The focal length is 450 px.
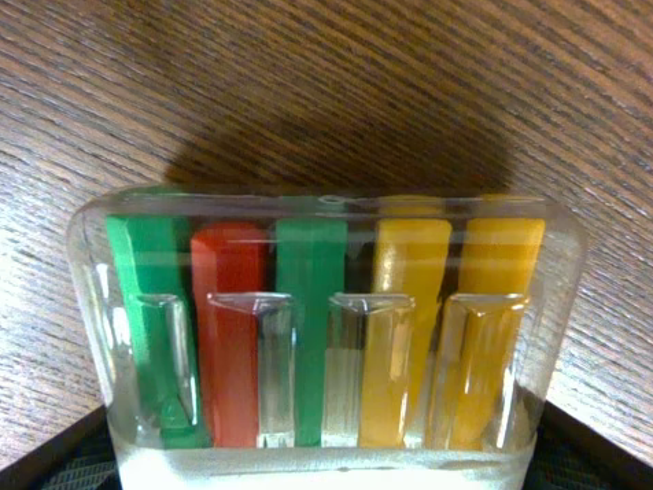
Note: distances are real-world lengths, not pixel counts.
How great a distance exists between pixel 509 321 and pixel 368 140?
0.118ft

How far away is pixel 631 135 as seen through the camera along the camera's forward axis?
2.90 inches

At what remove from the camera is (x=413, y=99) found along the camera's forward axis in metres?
0.07

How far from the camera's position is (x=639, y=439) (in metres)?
0.10

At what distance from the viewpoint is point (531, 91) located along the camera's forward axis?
71 millimetres

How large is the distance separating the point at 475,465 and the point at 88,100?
0.09 m

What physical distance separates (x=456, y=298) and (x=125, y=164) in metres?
0.06

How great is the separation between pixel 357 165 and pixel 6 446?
105 mm

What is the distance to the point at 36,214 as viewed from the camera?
81 millimetres

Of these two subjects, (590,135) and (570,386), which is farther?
(570,386)

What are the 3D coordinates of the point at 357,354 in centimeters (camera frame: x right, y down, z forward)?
(0.4, 1.5, 6.3)

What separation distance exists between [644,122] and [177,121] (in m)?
0.08

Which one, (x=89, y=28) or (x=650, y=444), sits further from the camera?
(x=650, y=444)

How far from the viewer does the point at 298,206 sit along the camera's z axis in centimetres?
6.0

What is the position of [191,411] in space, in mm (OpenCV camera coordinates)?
(-20, 24, 65)

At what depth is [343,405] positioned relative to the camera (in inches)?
2.56

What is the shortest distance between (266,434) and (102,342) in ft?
0.09

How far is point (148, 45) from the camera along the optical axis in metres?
0.07

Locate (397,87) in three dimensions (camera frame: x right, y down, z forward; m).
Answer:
(0.011, -0.025, 0.071)

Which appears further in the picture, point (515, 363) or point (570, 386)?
point (570, 386)

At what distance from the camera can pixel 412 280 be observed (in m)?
0.06
